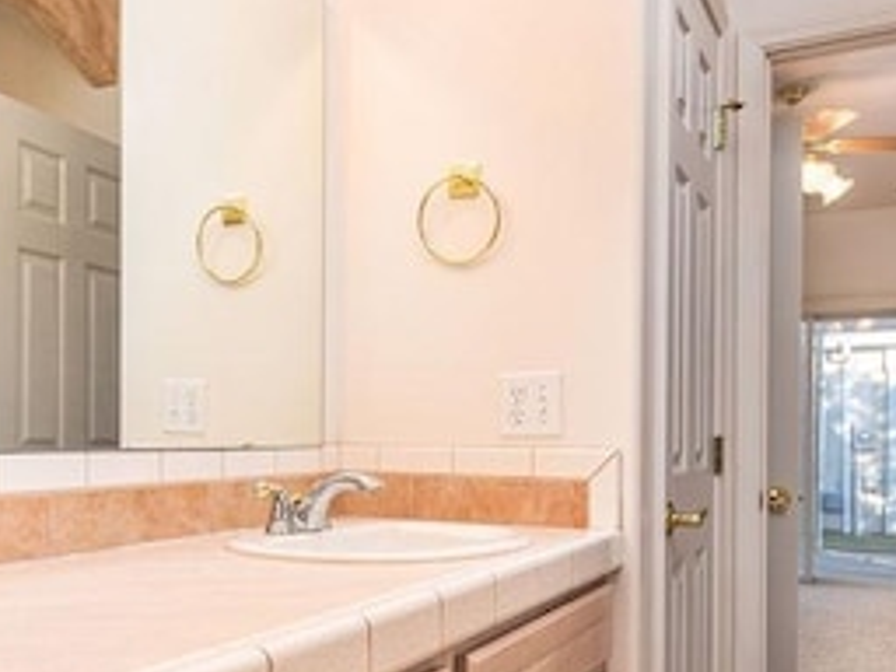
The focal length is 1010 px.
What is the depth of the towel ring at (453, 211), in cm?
183.9
